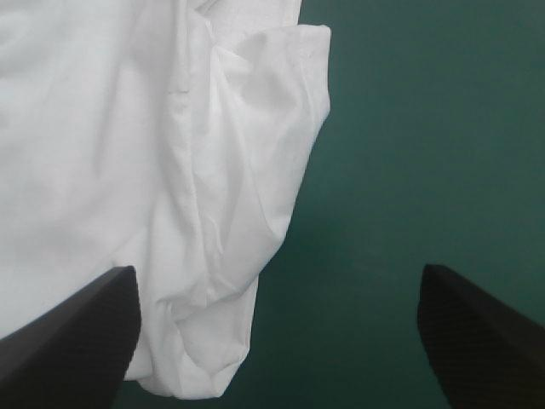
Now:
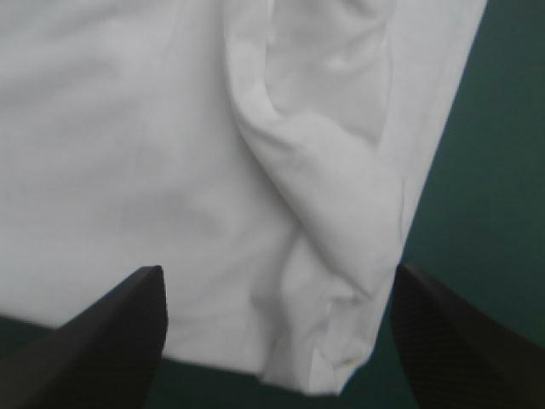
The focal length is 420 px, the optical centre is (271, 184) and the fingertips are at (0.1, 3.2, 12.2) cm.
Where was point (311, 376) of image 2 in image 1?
[181, 381]
